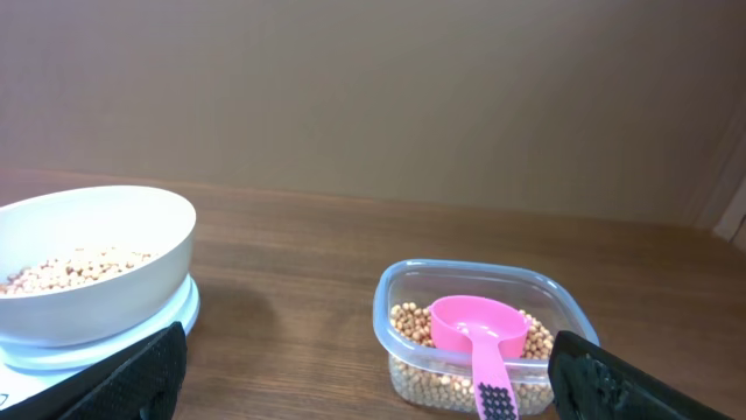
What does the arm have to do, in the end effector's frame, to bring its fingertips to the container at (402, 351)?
2.2 cm right; 11.8 cm down; 11.6 cm forward.
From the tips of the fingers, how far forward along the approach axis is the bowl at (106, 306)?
12.7 cm.
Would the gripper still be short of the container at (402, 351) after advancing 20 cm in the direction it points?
No.
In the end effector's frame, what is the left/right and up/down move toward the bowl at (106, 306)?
17.5 cm left; 9.1 cm down.
